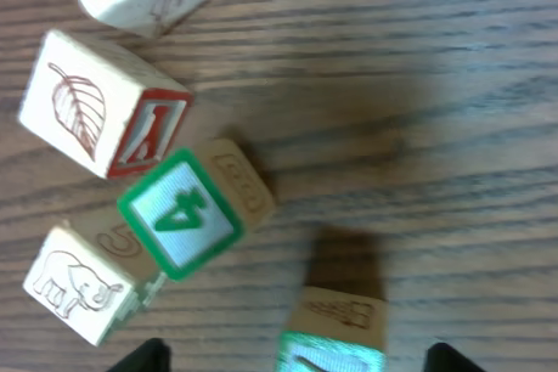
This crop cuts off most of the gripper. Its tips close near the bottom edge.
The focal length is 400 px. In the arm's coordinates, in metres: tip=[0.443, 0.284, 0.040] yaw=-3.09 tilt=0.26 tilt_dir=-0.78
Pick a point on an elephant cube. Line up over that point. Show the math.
Elephant cube: pixel (331, 341)
Going straight down, the gripper lands at: (317, 327)
Error right in the picture ≈ 0.005 m
Error up in the picture ≈ -0.002 m
Picture right, in the arm's axes = (cos(yaw), sin(yaw)) = (cos(-3.09), sin(-3.09)) = (-0.999, -0.052)
Picture up, in the arm's axes = (-sin(yaw), cos(yaw)) = (0.052, -0.999)
Move = error right * picture right + error up * picture up = 0.005 * (-0.999, -0.052) + (-0.002) * (0.052, -0.999) = (-0.005, 0.002) m
Goal = tip + move = (0.443, 0.284) + (-0.005, 0.002) = (0.438, 0.286) m
Length of the move = sqrt((-0.005)^2 + 0.002^2) = 0.005 m
Lined up to begin with (within 0.02 m)? 0.005 < 0.02, so yes
